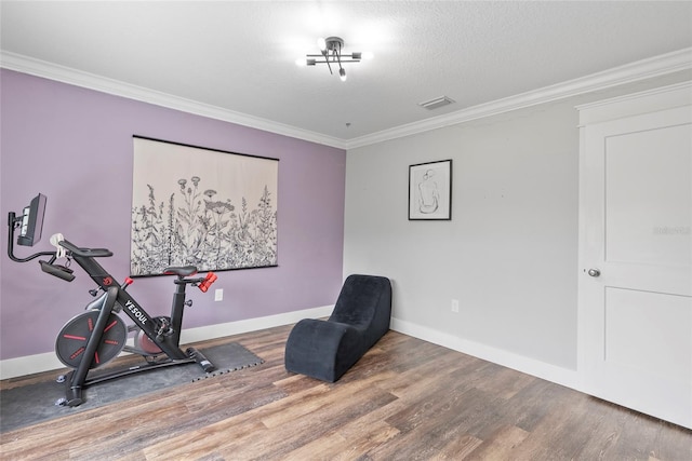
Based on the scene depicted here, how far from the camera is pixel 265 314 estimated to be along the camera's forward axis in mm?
3965

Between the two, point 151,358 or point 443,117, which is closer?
point 151,358

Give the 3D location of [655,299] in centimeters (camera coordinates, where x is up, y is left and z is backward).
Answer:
(-48, -213, -227)

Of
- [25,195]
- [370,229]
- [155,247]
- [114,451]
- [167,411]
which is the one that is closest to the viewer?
[114,451]

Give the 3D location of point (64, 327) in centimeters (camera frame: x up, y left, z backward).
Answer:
(-68, 197, -231)

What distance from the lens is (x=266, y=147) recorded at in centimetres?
396

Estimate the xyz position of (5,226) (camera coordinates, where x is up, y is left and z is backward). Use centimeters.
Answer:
(3, 259, -252)

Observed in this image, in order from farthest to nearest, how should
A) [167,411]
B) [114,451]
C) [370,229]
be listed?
[370,229]
[167,411]
[114,451]

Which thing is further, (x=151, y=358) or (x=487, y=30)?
(x=151, y=358)

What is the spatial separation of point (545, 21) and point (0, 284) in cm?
416

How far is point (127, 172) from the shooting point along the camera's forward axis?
9.91ft

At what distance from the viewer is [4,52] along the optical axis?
2.41m

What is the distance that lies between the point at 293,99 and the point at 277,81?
16.3 inches

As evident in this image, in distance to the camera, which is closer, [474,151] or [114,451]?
[114,451]

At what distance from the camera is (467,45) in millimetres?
2186

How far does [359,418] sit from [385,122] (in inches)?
118

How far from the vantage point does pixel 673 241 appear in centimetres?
221

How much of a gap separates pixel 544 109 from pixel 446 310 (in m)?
2.12

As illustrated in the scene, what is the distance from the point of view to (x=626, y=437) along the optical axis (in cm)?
202

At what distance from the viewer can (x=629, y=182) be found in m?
2.38

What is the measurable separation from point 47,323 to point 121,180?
1.31 metres

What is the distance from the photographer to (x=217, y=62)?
2.47m

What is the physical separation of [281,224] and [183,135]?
1.44 m
